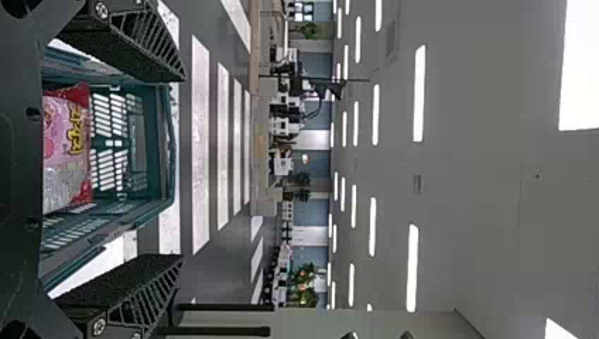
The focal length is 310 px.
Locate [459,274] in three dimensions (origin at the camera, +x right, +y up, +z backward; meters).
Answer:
(1.585, -1.058, -3.012)

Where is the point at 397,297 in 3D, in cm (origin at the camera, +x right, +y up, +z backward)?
(155.6, -205.7, -484.4)

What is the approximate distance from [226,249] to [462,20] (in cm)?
417.4

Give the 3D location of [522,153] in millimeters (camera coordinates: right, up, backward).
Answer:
(1601, 107, -2188)

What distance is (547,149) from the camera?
1959 mm

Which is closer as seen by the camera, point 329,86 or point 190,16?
point 190,16

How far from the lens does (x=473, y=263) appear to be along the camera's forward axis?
2761mm

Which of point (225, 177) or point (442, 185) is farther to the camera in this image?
point (225, 177)

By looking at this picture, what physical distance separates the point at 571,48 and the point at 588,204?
0.917 m

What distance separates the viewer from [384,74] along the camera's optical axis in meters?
5.895

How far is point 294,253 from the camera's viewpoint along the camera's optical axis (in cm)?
1411.7

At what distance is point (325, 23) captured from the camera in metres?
13.427

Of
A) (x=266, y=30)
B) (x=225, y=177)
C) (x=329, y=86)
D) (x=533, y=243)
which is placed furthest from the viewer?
(x=266, y=30)

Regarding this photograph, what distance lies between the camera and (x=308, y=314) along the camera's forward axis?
117.08 inches

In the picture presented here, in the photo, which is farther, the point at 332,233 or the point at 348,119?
the point at 332,233

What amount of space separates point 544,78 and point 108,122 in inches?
98.48

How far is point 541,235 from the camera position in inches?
78.29

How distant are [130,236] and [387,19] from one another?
5.703 m

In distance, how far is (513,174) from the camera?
2272 millimetres

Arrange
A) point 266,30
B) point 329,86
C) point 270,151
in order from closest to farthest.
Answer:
point 329,86 → point 266,30 → point 270,151

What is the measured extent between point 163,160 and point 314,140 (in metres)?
13.743

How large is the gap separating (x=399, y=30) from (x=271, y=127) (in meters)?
4.854

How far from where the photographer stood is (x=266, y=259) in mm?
9717
